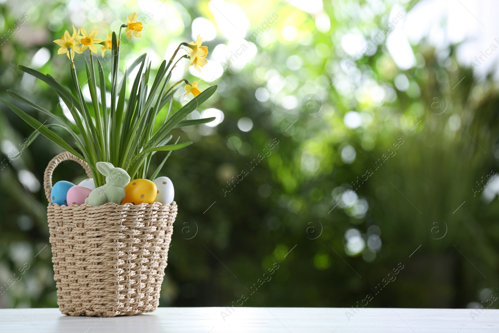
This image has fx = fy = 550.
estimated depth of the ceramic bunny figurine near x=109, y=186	34.1 inches
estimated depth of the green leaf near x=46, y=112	36.3 inches
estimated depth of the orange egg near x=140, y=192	34.5 inches
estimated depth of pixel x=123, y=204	34.1 inches
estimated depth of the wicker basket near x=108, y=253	33.4 inches
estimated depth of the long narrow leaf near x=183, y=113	35.9 inches
